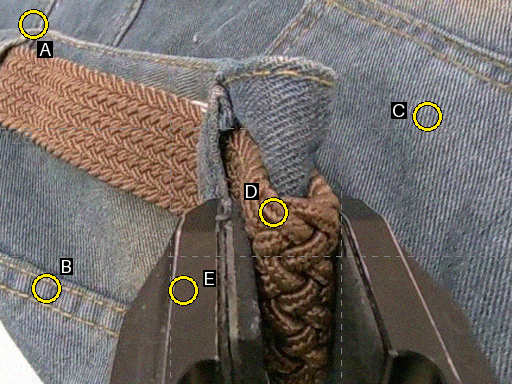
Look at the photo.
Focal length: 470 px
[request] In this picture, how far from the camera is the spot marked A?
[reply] Approximately 9.6 in.
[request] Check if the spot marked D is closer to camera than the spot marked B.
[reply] Yes
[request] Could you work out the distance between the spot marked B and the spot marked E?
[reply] Looks like 3.4 in.
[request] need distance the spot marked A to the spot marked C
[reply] About 8.8 in apart.
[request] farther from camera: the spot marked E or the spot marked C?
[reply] The spot marked C lies farther out.
